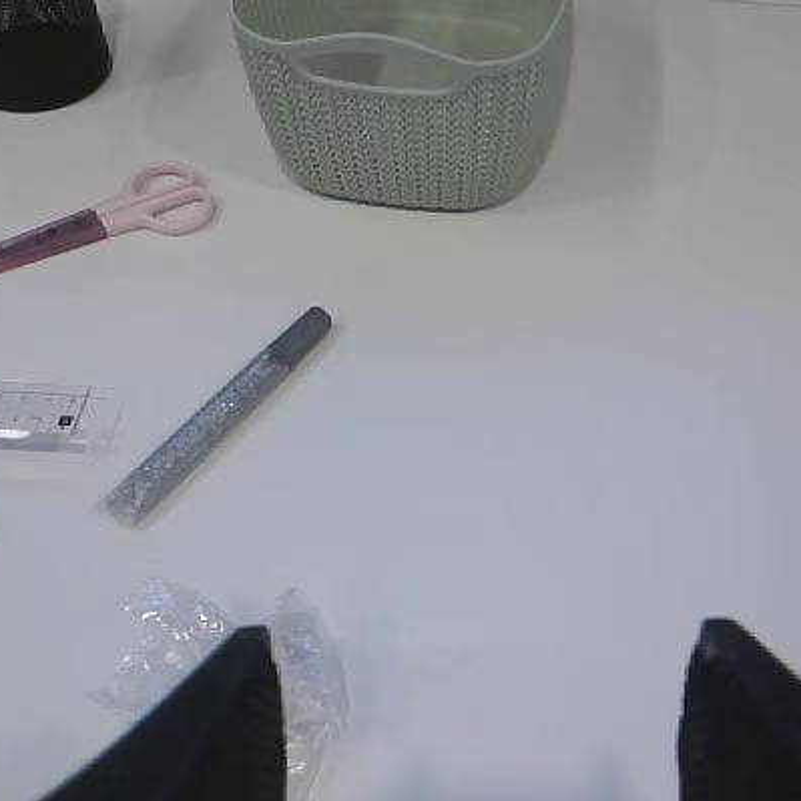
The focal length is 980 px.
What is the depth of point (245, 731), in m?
0.10
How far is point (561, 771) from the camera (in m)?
0.33
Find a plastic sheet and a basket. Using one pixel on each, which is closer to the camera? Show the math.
Plastic sheet: at (314, 683), depth ≈ 34.6 cm
Basket: at (400, 89), depth ≈ 43.4 cm
Compare the depths: 34.6 < 43.4
Closer to the camera: plastic sheet
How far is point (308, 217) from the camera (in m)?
0.50
